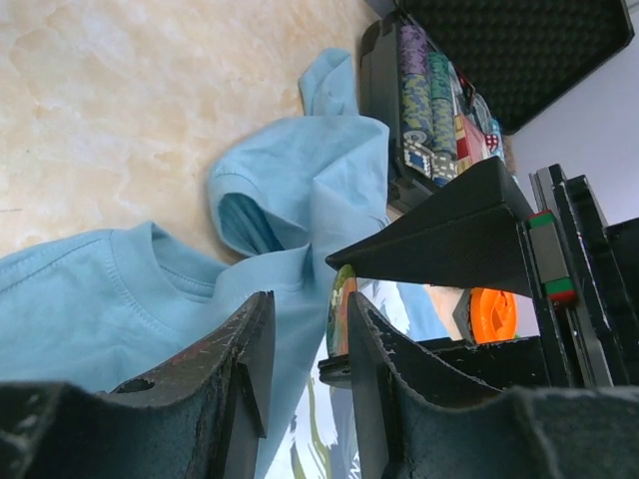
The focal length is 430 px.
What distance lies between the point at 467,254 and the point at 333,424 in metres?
0.218

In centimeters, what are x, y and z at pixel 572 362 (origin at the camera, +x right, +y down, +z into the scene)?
(6.8, 3.3, 11.4)

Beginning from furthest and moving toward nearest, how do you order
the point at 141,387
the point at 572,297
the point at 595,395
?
the point at 572,297 → the point at 141,387 → the point at 595,395

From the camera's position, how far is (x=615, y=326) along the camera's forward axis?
0.116 metres

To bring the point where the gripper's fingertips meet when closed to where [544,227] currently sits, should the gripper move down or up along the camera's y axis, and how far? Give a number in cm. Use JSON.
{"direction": "up", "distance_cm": 2.5}

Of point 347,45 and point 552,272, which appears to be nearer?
point 552,272

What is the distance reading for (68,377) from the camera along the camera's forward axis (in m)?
0.197

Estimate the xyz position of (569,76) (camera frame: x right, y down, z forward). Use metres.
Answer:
(0.369, -0.241, 0.633)

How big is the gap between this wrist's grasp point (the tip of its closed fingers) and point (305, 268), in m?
0.086

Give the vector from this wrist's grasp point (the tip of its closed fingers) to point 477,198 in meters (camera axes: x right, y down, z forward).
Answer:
(0.060, -0.036, 0.003)

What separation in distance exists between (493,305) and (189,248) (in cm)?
43.6

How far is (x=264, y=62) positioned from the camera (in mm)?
368

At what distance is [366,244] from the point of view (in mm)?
175

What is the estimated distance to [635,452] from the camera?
30 millimetres

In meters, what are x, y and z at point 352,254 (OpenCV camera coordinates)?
(0.014, 0.006, 0.178)

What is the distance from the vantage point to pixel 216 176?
27.8 cm

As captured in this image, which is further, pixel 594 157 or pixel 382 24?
pixel 594 157

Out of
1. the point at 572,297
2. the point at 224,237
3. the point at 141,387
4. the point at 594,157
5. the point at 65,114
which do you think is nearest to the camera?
the point at 141,387

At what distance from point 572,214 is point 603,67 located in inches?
25.97

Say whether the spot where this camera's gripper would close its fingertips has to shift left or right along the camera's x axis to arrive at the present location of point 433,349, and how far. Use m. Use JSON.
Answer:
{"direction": "right", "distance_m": 0.040}

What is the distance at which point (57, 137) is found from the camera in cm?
22.7

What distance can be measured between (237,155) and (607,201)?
54.9 cm

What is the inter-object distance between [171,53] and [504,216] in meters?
0.253

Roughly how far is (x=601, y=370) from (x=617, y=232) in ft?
0.180

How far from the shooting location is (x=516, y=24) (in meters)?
0.541

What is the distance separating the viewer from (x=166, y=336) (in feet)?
0.798

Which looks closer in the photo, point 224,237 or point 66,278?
point 66,278
